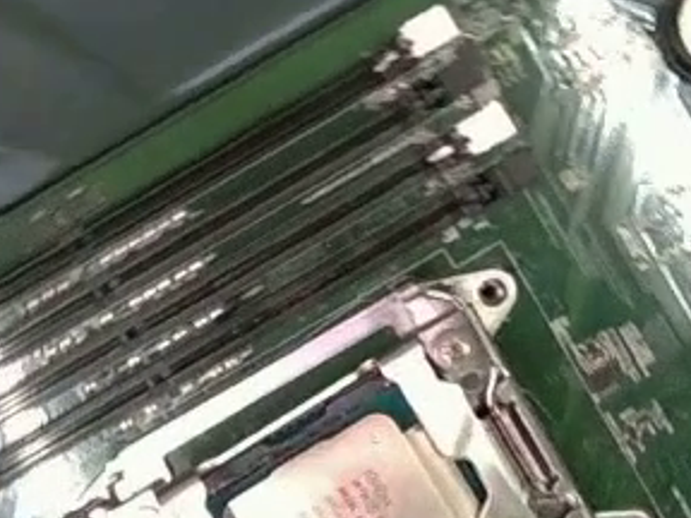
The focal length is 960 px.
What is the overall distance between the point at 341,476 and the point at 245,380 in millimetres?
26

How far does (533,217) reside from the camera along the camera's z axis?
0.629 feet

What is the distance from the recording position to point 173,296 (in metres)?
0.187

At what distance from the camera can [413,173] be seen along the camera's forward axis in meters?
0.187

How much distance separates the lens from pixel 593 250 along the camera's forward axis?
192 millimetres

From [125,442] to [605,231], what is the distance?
0.343ft

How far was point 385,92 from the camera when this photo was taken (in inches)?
7.33

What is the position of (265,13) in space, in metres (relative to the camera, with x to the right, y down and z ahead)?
(-0.014, -0.043, 0.164)

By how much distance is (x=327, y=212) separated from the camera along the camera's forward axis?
0.188m

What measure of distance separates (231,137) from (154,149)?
0.051 ft

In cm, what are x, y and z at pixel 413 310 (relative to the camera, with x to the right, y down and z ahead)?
(1.3, 1.0, 18.9)

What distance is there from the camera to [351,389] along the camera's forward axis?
0.188 meters

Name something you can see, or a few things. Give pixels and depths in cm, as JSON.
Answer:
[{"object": "cover", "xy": [507, 456], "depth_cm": 18.7}, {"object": "cpu", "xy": [334, 492], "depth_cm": 18.4}]

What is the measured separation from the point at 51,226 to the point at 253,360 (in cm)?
4.8

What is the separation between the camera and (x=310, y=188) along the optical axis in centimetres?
18.7
